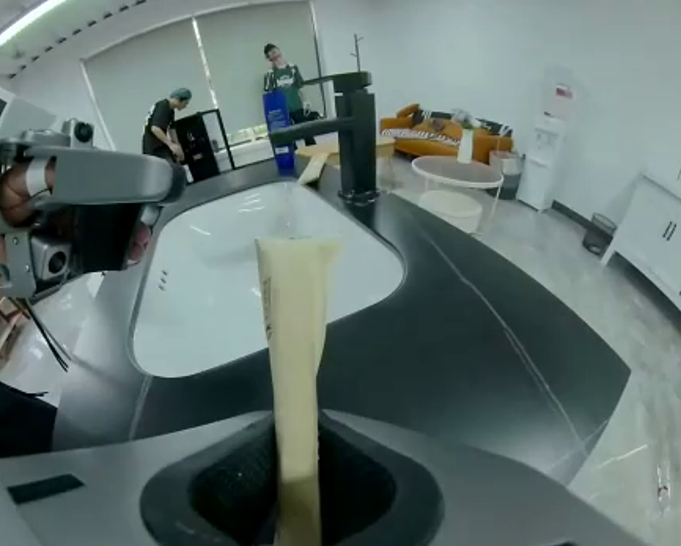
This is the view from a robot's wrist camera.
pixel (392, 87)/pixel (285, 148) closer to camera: pixel (285, 148)
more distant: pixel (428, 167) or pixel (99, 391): pixel (428, 167)
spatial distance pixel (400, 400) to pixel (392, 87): 4.734 metres
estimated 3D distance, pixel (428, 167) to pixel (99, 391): 2.015 metres
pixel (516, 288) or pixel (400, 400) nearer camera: pixel (400, 400)
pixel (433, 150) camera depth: 2.647 metres
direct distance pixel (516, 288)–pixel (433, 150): 2.972 metres
